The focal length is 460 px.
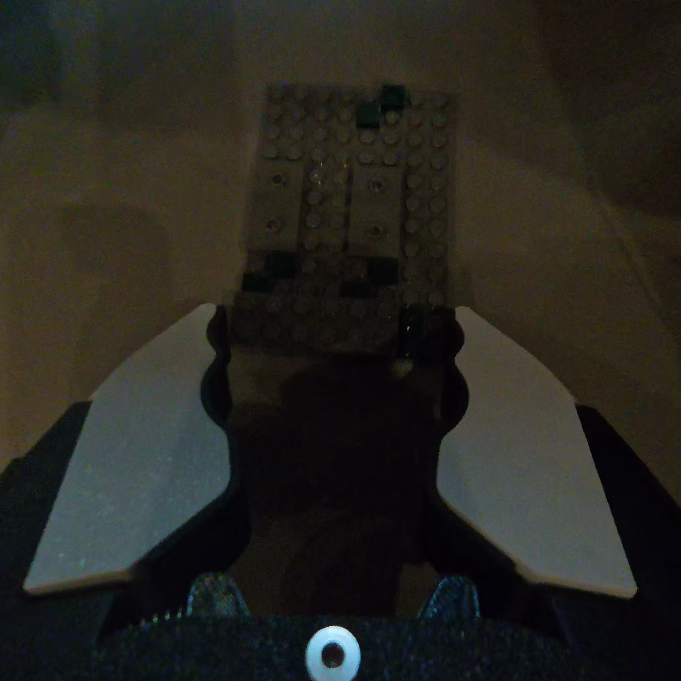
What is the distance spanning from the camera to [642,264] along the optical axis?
5.91 inches

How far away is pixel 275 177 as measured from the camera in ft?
0.499

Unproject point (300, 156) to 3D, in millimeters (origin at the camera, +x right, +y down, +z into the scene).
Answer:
(-14, -63, 157)

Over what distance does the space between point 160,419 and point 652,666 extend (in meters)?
0.079

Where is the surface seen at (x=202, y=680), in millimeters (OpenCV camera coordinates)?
(-14, 35, 47)

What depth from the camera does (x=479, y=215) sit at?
15.5 cm

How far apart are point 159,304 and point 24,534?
0.096m

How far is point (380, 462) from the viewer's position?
0.452ft

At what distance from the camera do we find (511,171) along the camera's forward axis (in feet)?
0.521

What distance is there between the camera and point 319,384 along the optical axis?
14.4 cm

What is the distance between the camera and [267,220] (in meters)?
0.149

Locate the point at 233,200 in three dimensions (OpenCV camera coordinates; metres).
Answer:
(-0.037, -0.049, 0.158)

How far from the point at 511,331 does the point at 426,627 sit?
110mm

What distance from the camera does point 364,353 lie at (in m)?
0.133

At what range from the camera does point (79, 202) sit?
0.159 meters
